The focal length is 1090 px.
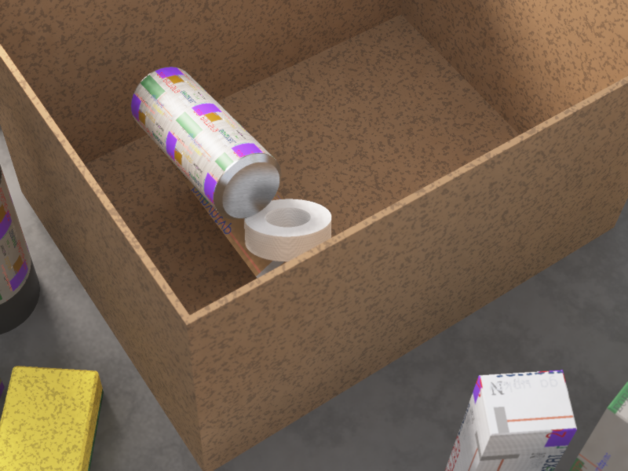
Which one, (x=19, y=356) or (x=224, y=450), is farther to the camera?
(x=19, y=356)

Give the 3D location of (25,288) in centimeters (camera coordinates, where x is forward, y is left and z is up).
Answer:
(82.3, 21.9, -4.0)

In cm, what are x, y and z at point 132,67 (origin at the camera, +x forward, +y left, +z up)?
(87.5, 14.6, 13.6)

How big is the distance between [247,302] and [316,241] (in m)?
0.13

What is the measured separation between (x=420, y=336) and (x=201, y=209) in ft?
0.71

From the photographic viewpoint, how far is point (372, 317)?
748 millimetres

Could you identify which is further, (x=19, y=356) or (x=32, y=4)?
(x=19, y=356)

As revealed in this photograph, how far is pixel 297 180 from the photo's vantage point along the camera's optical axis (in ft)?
3.04

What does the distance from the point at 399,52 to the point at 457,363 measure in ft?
1.07

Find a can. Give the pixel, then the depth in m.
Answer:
[206, 143], 0.737 m

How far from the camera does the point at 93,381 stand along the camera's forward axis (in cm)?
78.3

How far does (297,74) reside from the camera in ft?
3.27

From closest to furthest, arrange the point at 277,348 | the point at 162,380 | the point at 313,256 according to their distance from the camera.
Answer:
1. the point at 313,256
2. the point at 277,348
3. the point at 162,380

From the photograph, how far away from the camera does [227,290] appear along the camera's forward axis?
86.5 centimetres

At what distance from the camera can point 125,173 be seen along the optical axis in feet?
3.04

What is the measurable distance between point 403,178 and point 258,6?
0.19m

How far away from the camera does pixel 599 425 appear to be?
50.7cm

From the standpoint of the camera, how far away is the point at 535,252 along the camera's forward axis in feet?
2.78
